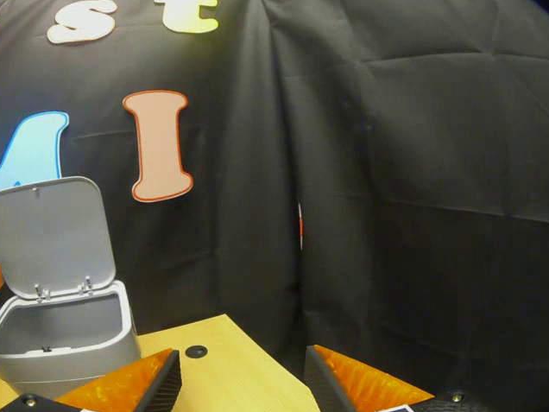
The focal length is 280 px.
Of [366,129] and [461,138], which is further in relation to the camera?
[366,129]

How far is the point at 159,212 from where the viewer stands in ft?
2.04

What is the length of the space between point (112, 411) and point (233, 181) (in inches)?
27.03

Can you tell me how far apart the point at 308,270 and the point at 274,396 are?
38.2cm

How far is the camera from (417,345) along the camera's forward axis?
0.50 metres

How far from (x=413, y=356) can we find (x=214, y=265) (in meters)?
0.60

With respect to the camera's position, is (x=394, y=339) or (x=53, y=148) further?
(x=394, y=339)

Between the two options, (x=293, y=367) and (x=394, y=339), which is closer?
(x=394, y=339)

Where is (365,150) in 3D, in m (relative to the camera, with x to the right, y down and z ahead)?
(0.201, -0.139, 0.572)

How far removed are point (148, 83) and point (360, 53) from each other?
1.667 feet

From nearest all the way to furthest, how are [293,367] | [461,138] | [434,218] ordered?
[461,138] < [434,218] < [293,367]

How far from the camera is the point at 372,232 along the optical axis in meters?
0.59

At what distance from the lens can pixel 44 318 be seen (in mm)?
292

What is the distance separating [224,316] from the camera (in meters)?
0.74

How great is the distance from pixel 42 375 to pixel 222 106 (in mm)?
749

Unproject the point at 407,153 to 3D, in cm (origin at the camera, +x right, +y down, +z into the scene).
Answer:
(26.7, -12.5, 50.2)

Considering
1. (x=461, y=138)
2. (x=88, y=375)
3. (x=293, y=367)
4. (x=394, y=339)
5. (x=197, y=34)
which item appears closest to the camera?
(x=88, y=375)

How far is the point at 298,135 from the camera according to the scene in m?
0.69

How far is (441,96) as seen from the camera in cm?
42.5

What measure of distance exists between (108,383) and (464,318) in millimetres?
603

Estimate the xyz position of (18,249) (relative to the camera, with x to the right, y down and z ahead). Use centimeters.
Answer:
(-37.0, 5.9, 26.7)

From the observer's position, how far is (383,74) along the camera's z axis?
1.647ft

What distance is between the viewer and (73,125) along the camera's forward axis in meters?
0.47
